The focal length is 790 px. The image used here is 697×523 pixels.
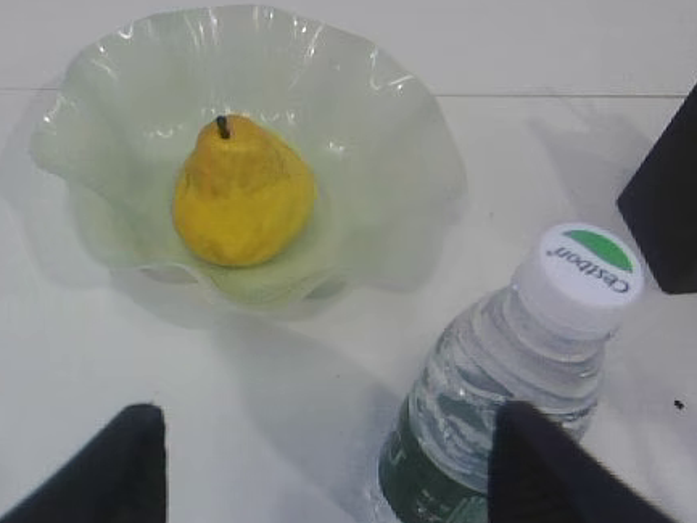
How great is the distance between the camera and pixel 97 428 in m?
0.353

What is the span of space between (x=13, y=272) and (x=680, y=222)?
357mm

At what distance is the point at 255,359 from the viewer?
0.389 m

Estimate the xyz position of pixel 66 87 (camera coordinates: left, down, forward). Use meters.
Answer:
(0.146, -0.090, 0.405)

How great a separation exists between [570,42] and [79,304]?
41.6 centimetres

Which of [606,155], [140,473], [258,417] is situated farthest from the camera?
[606,155]

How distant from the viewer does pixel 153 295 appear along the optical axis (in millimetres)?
400

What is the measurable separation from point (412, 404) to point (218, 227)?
0.138 metres

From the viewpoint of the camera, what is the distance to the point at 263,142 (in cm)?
37.0

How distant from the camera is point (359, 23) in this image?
574 mm

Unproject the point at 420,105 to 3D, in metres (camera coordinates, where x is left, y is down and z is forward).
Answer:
(-0.041, -0.089, 0.450)

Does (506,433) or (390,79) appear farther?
(390,79)

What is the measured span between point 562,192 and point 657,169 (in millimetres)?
59

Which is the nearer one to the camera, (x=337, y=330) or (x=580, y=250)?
(x=580, y=250)

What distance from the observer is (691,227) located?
1.446 ft

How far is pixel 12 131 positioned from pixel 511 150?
0.307 meters

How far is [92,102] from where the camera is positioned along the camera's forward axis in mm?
417

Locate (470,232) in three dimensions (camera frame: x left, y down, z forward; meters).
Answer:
(-0.072, -0.017, 0.469)

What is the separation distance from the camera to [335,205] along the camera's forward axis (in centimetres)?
45.6

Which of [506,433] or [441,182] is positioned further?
[441,182]

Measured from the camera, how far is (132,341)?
382mm

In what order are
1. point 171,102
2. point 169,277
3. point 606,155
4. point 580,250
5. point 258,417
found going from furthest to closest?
point 606,155 > point 171,102 > point 169,277 > point 258,417 > point 580,250

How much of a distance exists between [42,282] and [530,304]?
262 mm
